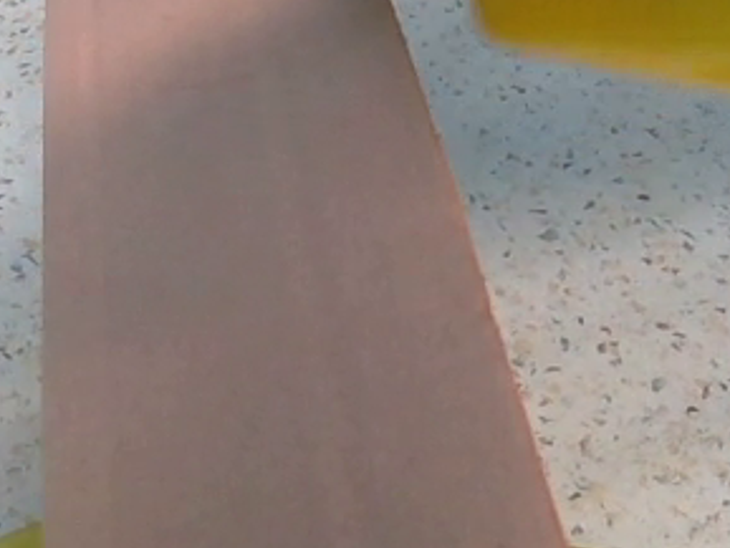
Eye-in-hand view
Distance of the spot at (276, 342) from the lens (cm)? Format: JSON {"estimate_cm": 7.3}
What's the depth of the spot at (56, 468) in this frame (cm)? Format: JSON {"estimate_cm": 8.0}
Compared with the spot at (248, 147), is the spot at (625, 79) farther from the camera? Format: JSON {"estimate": true}
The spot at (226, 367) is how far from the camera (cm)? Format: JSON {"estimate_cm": 7.5}
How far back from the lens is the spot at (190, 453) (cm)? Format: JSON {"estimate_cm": 7.3}
